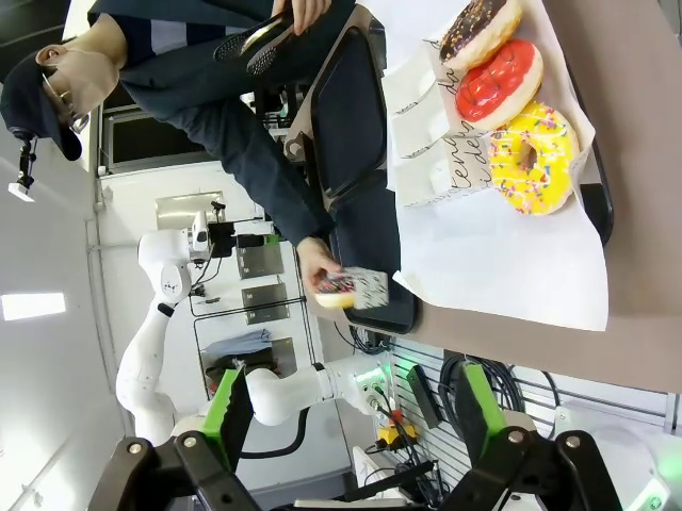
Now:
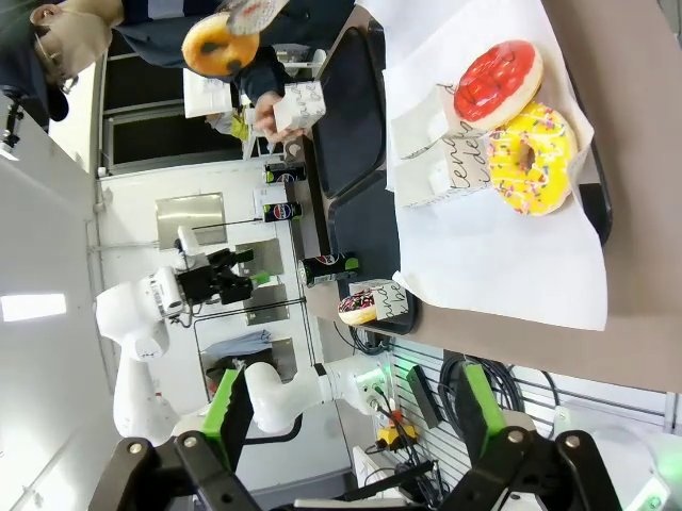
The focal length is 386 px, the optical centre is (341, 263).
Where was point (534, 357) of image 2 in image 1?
[535, 357]
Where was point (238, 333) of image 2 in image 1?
[237, 332]
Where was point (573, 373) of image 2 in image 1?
[574, 373]
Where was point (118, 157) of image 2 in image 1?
[118, 155]
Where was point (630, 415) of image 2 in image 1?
[630, 416]
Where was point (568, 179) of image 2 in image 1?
[570, 179]
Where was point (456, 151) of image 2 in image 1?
[457, 151]
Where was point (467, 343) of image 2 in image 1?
[467, 343]
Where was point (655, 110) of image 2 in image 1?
[657, 110]
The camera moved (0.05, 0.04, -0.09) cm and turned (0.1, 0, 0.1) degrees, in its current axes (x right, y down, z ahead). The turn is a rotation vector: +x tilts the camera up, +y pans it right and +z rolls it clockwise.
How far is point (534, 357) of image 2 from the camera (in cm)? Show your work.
In image 1: (535, 357)
Lens distortion: too large to triangulate
Depth: about 35.0 cm
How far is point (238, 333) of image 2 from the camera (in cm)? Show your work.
In image 1: (237, 332)
Lens distortion: small
Corrected for the turn = (237, 332) rotated by (-0.1, 0, -0.1) degrees = (237, 333)
Disparity in x = 237 - 238 = -1 px, too small to triangulate
Depth: about 311.3 cm
